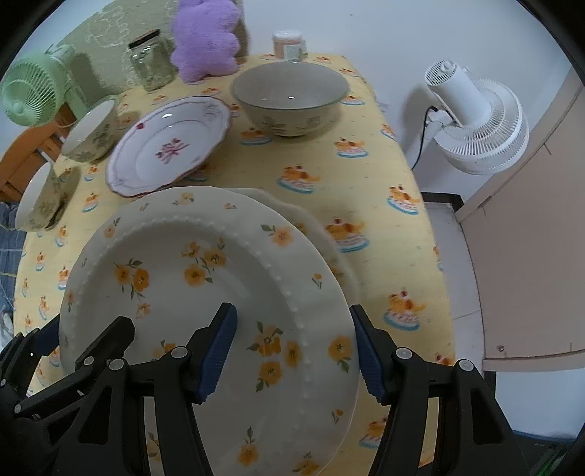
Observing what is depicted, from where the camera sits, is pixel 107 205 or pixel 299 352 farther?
pixel 107 205

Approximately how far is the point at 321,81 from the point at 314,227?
0.19 m

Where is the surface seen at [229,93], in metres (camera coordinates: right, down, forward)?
(-0.097, -0.251, 0.285)

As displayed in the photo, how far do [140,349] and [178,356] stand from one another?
0.259 feet

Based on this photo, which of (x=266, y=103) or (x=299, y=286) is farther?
(x=266, y=103)

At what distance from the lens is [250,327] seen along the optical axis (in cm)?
11.7

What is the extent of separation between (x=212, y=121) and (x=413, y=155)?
1.662ft

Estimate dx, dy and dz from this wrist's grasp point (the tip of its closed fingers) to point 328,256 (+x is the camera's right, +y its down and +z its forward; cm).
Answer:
(2.5, -3.2, 2.7)

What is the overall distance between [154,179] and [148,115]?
122mm

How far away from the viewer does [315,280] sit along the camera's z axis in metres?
0.10

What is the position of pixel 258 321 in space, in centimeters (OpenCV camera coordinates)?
(-1.7, 3.7, 11.5)

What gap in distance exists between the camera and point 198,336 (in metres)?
0.08

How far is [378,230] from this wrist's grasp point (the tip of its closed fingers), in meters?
0.12

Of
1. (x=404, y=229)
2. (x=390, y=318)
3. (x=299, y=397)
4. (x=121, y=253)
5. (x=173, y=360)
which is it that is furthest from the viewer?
(x=404, y=229)

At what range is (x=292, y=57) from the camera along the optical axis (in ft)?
1.02

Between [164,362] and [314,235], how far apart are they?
0.414 feet

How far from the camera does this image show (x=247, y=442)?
90 millimetres

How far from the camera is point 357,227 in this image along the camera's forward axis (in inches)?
7.99

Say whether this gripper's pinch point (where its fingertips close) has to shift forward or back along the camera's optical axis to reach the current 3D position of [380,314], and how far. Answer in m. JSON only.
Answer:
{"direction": "forward", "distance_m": 0.046}

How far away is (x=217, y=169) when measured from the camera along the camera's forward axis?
0.752 feet

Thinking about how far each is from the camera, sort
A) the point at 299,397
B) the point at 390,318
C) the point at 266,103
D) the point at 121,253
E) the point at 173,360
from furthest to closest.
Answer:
the point at 266,103, the point at 390,318, the point at 121,253, the point at 299,397, the point at 173,360

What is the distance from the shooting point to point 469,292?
2.833ft

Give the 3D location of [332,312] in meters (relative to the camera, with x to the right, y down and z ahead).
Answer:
(0.019, 0.028, 0.098)

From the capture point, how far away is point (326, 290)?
0.10 meters

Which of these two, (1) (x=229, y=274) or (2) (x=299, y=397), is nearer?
(2) (x=299, y=397)

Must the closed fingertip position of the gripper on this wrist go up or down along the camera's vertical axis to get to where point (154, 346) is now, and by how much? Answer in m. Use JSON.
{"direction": "down", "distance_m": 0.026}

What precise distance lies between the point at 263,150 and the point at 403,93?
51.9 cm
